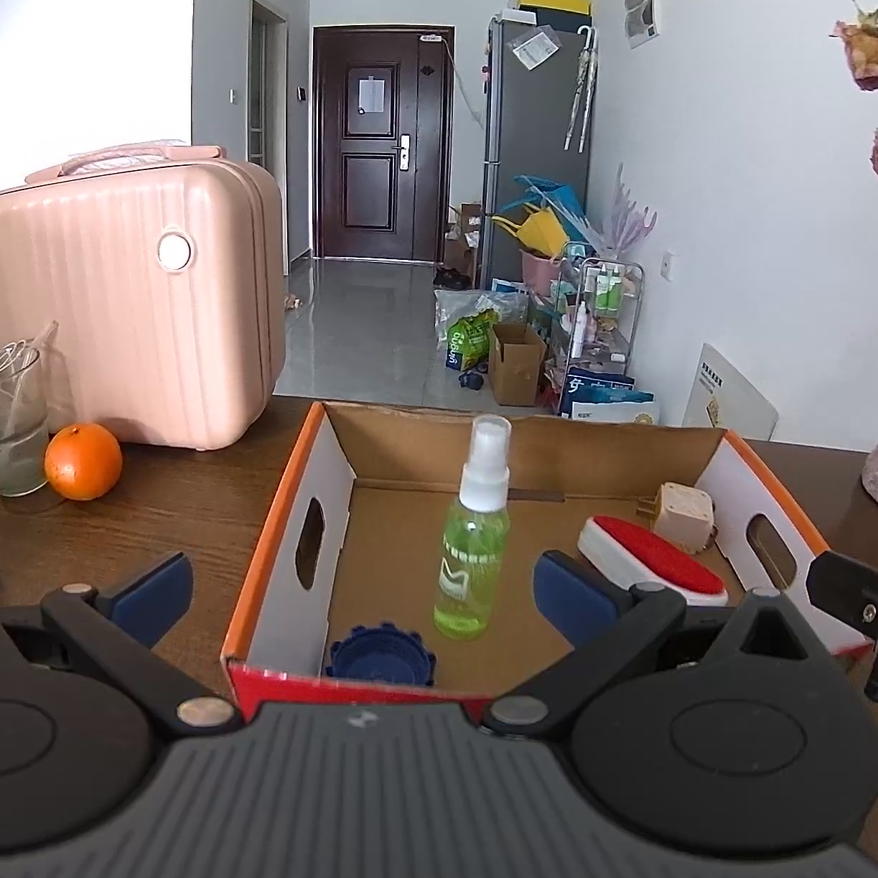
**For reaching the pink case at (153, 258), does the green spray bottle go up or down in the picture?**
up

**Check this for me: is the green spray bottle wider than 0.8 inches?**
yes

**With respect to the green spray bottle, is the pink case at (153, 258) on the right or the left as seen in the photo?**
left

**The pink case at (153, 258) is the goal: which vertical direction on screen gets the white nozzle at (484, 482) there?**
up

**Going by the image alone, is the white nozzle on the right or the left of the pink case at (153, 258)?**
right

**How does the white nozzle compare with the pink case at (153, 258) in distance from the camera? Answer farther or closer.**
closer

